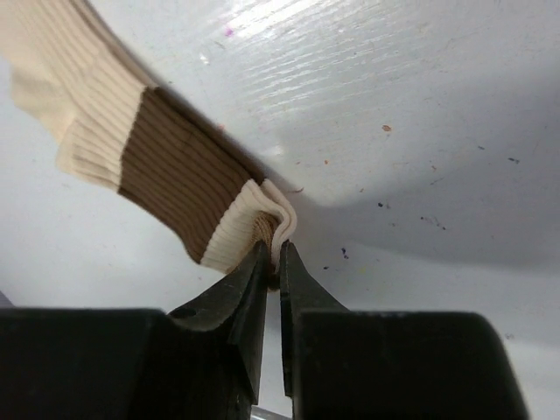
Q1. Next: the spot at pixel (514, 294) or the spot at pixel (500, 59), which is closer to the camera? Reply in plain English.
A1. The spot at pixel (500, 59), by the look of it.

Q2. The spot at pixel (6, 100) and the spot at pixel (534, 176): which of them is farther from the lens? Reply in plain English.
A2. The spot at pixel (6, 100) sits farther back.

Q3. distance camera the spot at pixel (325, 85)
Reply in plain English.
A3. Close to 12.0 cm.

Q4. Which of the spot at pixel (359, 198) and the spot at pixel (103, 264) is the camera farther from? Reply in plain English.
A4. The spot at pixel (103, 264) is the more distant one.

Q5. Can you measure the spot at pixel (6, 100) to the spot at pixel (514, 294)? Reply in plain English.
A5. That's roughly 30.3 cm.

